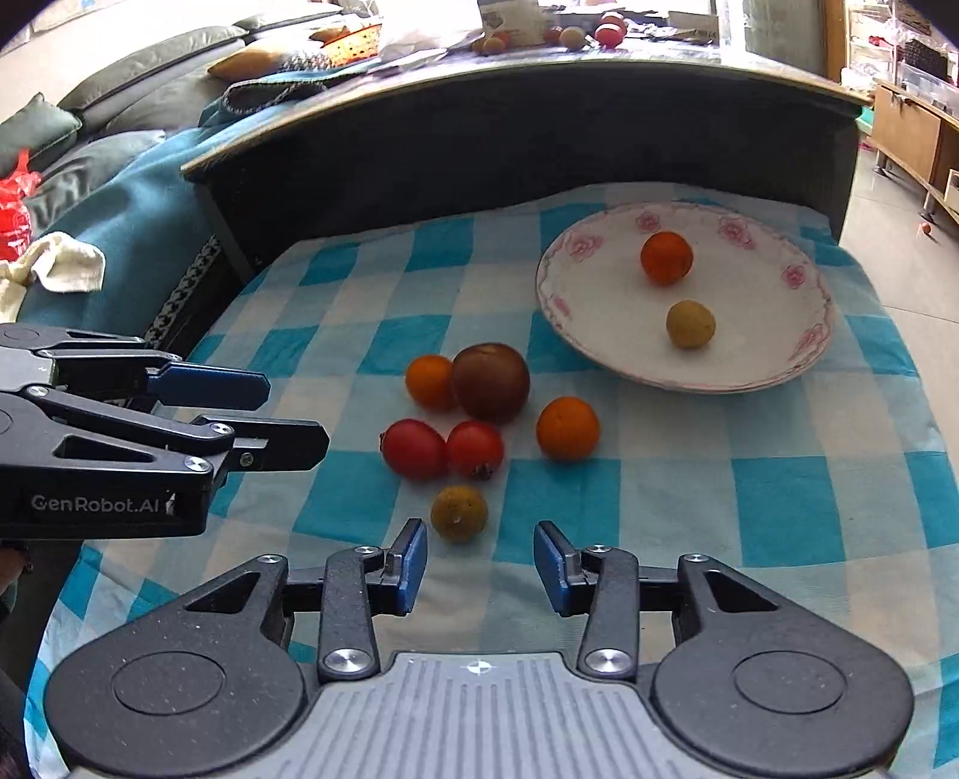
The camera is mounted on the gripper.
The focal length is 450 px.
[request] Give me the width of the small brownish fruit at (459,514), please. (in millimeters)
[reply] 26 mm
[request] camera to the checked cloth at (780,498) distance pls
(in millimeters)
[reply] About 171 mm.
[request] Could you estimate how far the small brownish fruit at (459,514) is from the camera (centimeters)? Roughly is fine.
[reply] Roughly 19 cm.
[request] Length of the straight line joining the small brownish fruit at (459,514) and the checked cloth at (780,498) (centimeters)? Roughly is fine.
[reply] I'd say 15 cm.
